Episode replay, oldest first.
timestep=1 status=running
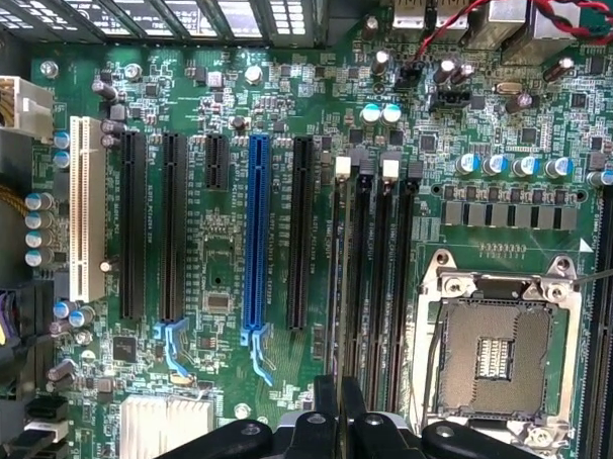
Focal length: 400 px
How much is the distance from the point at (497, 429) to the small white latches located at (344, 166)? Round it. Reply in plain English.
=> A straight line from the point at (497, 429) to the small white latches located at (344, 166) would be 15 cm long.
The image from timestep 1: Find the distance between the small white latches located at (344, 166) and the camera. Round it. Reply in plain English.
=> The distance from the camera to the small white latches located at (344, 166) comes out to 17 cm.
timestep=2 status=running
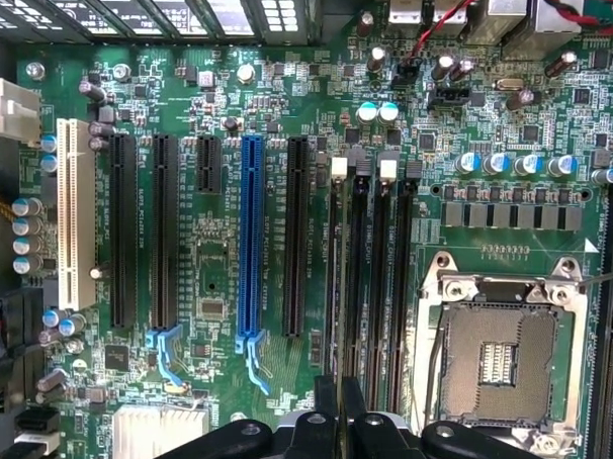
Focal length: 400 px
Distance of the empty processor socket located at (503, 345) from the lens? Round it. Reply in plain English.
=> From where the picture was taken, the empty processor socket located at (503, 345) is about 18 cm away.
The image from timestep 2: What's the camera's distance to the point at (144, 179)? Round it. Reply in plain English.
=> The point at (144, 179) sits 19 cm from the camera.
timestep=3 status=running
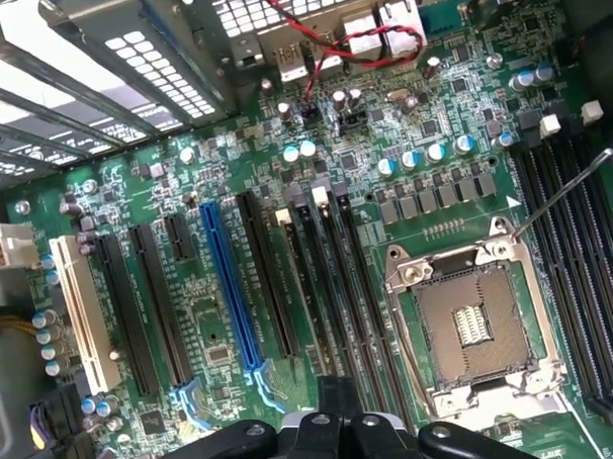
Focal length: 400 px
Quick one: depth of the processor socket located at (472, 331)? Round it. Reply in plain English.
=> The processor socket located at (472, 331) has a depth from the camera of 21 cm.
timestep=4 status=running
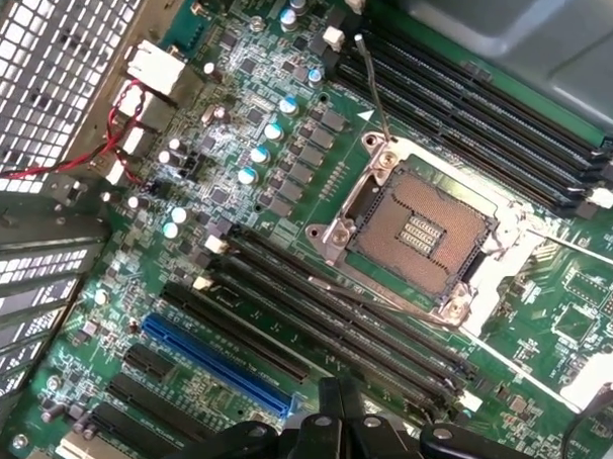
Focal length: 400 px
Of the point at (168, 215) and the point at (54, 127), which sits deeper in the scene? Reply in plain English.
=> Ranking the point at (168, 215) and the point at (54, 127) by depth, the farther comes out as the point at (168, 215).
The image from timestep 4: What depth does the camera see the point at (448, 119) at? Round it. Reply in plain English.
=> The camera sees the point at (448, 119) at a depth of 20 cm.
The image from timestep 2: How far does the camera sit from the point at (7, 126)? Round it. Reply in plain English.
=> Looking through the camera, the point at (7, 126) is about 17 cm away.
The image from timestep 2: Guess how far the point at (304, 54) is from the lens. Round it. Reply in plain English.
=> The camera is separated from the point at (304, 54) by 18 cm.
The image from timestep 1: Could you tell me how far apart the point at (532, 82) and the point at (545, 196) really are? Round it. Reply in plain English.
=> The point at (532, 82) and the point at (545, 196) sit about 5 cm from each other.
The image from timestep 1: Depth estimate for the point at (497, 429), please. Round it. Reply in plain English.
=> Relative to the camera, the point at (497, 429) sits at a depth of 19 cm.
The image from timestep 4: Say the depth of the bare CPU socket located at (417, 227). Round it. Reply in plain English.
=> The bare CPU socket located at (417, 227) sits 21 cm from the camera.
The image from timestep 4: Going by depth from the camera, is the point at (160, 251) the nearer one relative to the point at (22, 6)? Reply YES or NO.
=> NO
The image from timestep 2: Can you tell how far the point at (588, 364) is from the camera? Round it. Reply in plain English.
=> As far as I can tell, the point at (588, 364) is 18 cm from the camera.
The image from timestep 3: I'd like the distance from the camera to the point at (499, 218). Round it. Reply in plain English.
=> From where the picture was taken, the point at (499, 218) is about 21 cm away.
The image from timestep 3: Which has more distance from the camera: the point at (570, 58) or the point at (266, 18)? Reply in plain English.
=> Comparing the point at (570, 58) and the point at (266, 18), the more distant object is the point at (570, 58).
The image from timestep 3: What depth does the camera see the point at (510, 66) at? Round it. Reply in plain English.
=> The point at (510, 66) sits 21 cm from the camera.
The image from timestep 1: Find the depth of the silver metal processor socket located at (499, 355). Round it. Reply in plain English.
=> The photo places the silver metal processor socket located at (499, 355) at a depth of 19 cm.
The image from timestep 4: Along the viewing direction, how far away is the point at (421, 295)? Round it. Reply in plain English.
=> The depth of the point at (421, 295) is 21 cm.
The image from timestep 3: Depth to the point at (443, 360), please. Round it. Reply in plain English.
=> The camera is separated from the point at (443, 360) by 21 cm.
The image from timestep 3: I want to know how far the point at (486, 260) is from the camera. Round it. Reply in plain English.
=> In camera coordinates, the point at (486, 260) has a depth of 21 cm.
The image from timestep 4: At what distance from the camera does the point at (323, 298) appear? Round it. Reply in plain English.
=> The distance from the camera to the point at (323, 298) is 21 cm.
